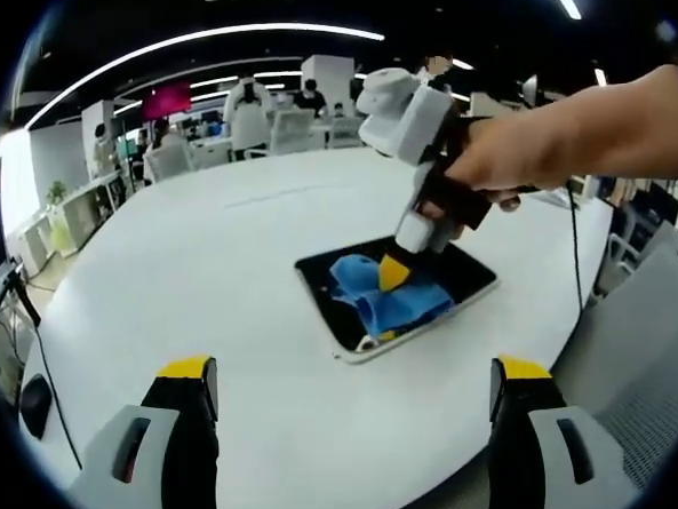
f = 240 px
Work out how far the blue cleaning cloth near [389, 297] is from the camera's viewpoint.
22.9 cm
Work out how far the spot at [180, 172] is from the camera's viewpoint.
172.2 cm
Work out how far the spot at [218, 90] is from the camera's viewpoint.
407.5 cm
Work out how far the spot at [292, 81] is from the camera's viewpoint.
469.1 cm
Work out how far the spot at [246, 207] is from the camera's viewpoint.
49.5 cm
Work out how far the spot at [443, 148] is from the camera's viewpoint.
16.0 cm
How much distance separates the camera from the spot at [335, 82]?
460.0 cm
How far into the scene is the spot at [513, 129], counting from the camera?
11.4 cm
